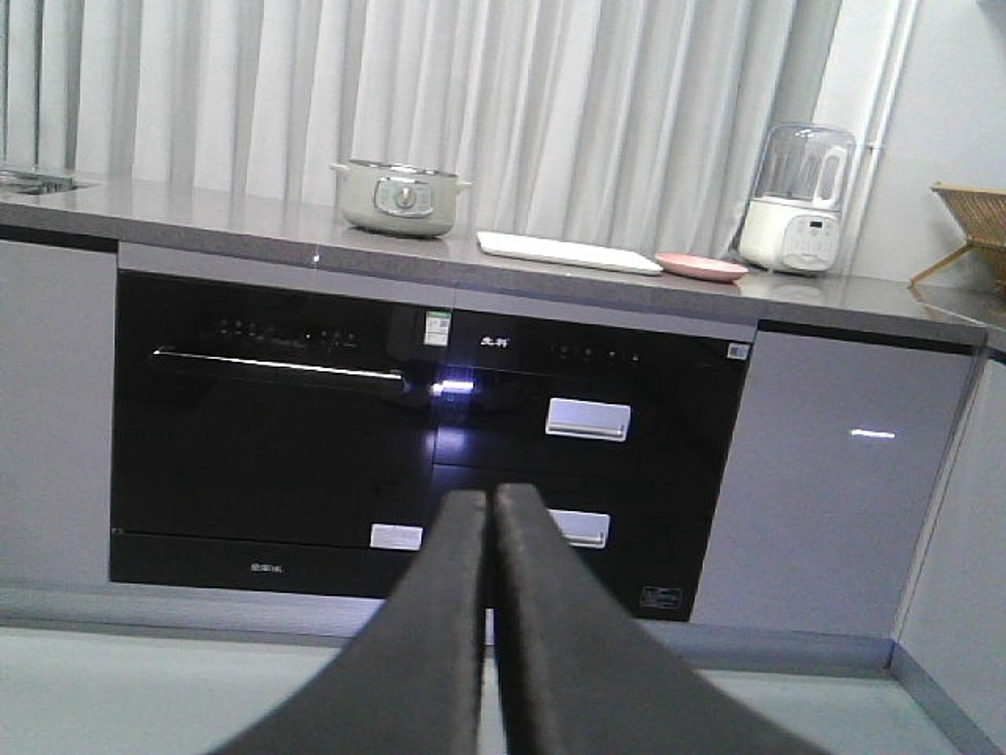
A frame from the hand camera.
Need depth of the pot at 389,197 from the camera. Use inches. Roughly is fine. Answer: Roughly 61 inches.
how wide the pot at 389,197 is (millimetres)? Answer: Roughly 131 millimetres.
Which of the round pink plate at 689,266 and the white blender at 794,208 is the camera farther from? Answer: The white blender.
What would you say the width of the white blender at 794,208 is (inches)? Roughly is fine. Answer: Roughly 8 inches.
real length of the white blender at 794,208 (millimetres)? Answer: Roughly 354 millimetres.
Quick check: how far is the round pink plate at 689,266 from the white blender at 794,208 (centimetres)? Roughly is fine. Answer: Roughly 46 centimetres.
